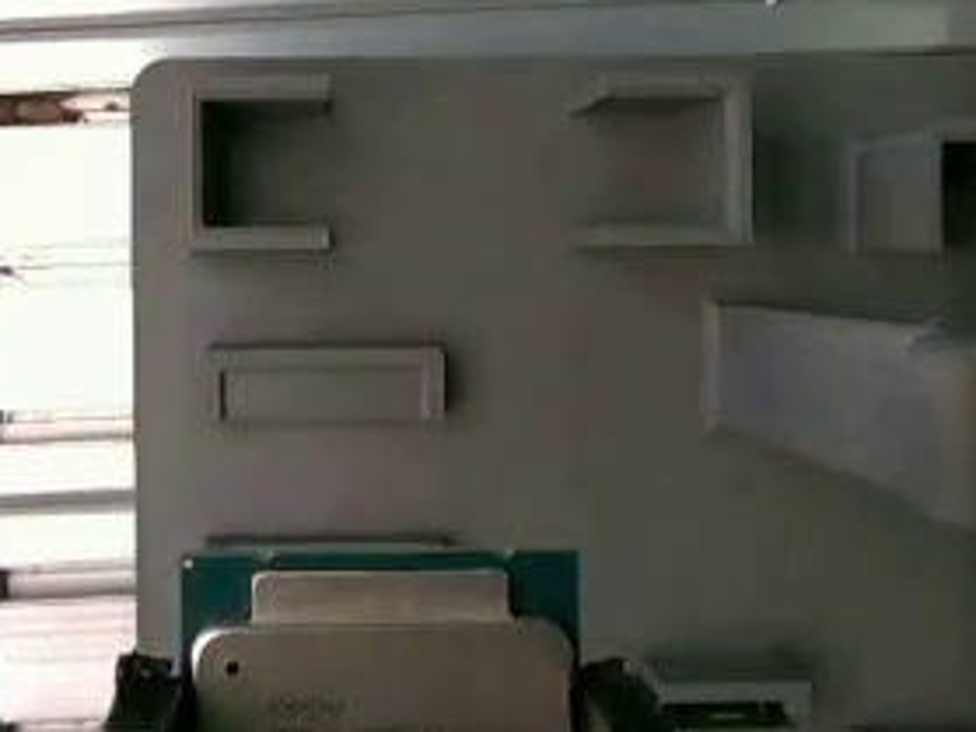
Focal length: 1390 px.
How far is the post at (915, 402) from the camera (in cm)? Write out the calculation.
Real size ≈ 2.8 cm
Edges: (905, 500), (923, 326)
Size in the image = √((923 − 905)² + (500 − 326)²) = 175 px
Distance from the camera = focal length × real size ÷ size in the image = 1390 × 2.8 ÷ 175 = 22.2 cm
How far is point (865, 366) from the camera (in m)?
0.239
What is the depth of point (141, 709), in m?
0.146
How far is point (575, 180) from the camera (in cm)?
34.0
